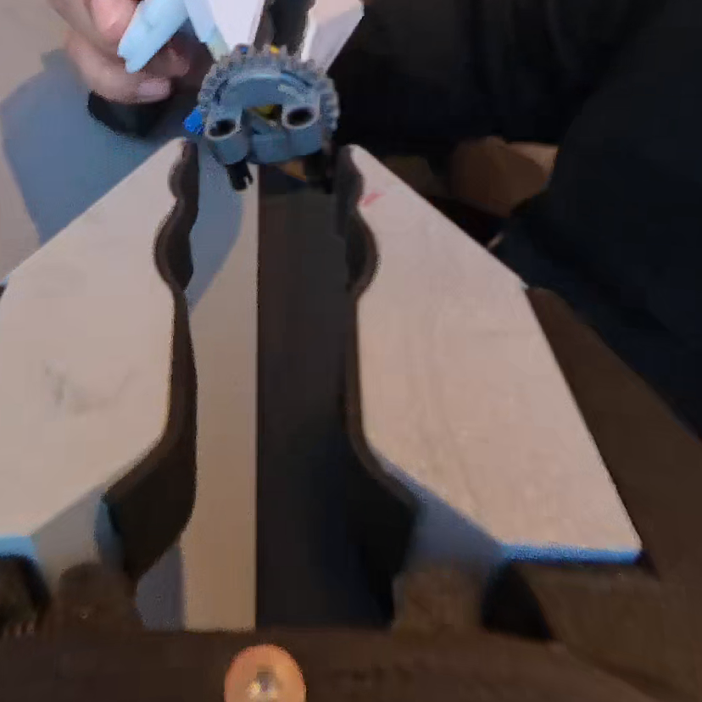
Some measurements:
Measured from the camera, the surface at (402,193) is 0.113 m away.
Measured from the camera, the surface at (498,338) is 0.090 m away.
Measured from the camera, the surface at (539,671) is 0.059 m away.
